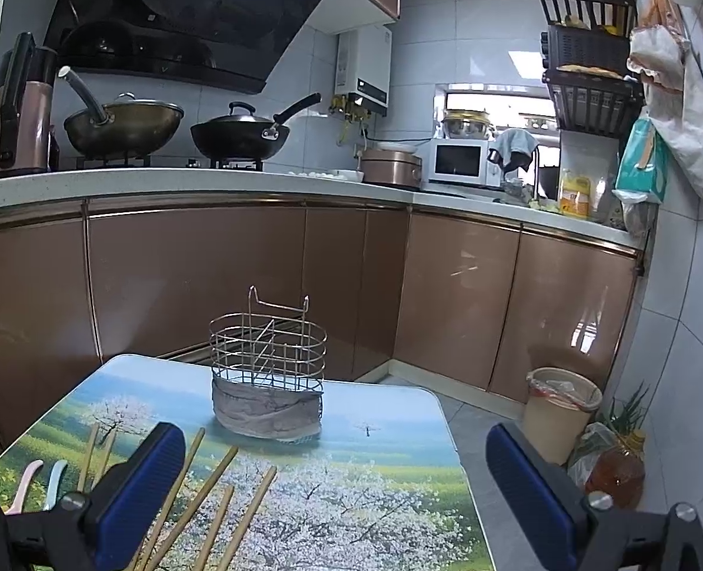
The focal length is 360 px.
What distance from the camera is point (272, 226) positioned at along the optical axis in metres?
0.840

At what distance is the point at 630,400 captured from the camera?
801mm

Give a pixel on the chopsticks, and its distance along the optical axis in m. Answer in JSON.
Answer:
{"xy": [217, 516], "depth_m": 0.285}

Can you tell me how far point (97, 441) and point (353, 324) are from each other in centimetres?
94.1

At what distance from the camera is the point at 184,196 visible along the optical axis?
0.632 meters

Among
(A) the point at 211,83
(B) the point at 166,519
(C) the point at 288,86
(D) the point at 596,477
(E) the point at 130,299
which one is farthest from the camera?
(C) the point at 288,86

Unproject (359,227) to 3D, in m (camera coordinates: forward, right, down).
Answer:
(1.139, 0.027, -0.183)

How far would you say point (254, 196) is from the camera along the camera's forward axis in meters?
0.777

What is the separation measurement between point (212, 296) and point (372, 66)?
1525 mm

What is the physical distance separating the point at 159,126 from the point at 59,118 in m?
0.441

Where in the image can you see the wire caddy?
(269, 369)

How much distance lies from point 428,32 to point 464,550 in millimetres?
2250

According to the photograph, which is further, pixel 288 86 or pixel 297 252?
pixel 288 86

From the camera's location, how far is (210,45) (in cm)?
95.8

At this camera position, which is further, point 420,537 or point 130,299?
point 130,299

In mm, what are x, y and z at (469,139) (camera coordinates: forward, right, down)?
(1683, 604, -756)

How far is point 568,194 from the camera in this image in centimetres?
140.5

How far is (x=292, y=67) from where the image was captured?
4.650 ft

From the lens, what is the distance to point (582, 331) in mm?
1057
